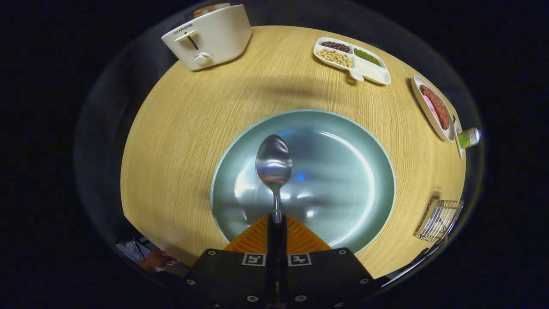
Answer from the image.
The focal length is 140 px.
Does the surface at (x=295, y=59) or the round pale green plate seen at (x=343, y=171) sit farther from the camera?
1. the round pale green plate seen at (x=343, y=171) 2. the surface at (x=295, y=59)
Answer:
2.
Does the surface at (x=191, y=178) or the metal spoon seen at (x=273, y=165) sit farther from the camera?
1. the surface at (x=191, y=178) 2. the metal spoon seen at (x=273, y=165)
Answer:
1.
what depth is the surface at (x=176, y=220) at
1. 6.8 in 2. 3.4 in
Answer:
1.
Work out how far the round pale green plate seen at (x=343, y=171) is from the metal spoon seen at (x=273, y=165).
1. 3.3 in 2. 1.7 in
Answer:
1.
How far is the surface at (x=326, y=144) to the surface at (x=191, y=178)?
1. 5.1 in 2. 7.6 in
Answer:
2.
